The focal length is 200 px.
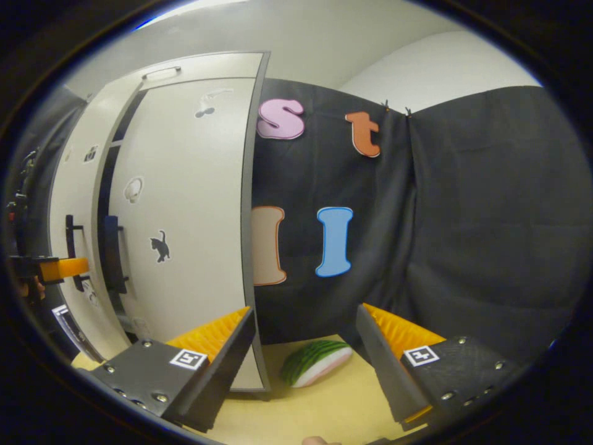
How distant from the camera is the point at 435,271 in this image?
2.311ft

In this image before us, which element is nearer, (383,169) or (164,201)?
(164,201)

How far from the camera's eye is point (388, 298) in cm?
85.4

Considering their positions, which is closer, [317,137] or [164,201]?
[164,201]

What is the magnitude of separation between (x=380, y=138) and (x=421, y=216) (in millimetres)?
460

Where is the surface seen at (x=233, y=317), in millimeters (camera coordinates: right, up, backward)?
(-47, -79, -125)

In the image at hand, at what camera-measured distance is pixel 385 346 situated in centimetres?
7.8

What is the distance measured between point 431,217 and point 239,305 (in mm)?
868

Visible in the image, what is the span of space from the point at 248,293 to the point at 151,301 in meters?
0.182

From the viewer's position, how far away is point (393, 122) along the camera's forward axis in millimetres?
812

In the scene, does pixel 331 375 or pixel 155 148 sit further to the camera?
pixel 331 375

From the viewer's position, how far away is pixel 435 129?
0.705m

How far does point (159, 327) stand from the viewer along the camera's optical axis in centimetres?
24.9

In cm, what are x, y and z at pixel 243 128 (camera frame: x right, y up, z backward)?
(-9.4, 18.4, -30.0)

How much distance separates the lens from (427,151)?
30.00 inches

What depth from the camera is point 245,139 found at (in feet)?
0.992

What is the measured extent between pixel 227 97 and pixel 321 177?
483 mm
